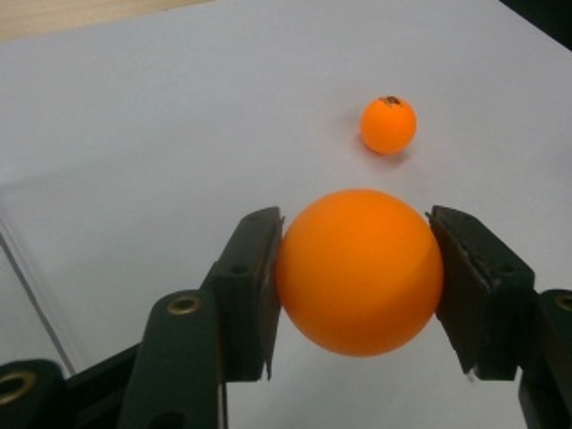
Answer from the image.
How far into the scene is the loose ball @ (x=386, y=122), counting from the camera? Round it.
26 cm

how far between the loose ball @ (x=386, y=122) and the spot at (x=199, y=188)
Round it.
13 cm

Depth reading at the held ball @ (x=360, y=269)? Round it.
7 cm

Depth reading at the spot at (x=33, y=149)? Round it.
24 cm

